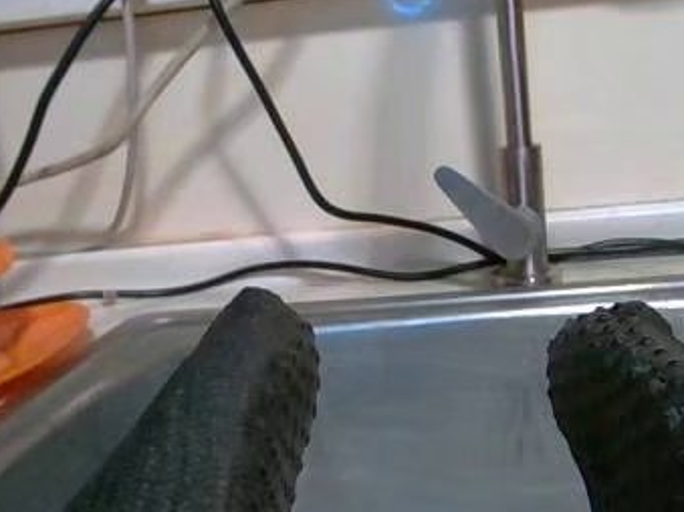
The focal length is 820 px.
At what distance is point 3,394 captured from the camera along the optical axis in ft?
1.425

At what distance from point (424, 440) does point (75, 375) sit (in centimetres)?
20.9

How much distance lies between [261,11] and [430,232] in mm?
193

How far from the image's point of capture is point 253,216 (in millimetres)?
610

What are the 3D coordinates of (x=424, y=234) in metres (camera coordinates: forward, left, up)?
(0.576, -0.059, 0.015)

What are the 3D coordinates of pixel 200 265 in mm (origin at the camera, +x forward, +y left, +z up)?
(609, 104, -7)

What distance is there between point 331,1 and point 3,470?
363mm

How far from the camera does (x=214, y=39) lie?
0.584m

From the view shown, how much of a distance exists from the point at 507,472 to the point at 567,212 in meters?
0.189

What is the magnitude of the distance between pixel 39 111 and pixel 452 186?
0.261 meters

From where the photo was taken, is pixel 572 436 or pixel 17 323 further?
pixel 17 323

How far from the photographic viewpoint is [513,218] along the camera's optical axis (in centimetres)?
47.6

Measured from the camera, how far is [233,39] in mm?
482

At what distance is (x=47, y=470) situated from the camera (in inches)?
15.18

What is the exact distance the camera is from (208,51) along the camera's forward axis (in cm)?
58.5

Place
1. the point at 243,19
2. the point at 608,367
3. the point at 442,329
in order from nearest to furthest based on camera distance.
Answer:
the point at 608,367, the point at 442,329, the point at 243,19

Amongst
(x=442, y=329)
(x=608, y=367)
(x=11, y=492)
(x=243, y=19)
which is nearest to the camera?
(x=608, y=367)

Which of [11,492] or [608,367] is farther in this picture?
[11,492]

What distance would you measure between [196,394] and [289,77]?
0.524 metres

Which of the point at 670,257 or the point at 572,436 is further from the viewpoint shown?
the point at 670,257

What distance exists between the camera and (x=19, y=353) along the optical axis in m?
0.473

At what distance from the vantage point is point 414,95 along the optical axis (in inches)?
22.43

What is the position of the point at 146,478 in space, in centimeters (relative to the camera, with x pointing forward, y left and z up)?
(6.6, 1.6, -1.8)
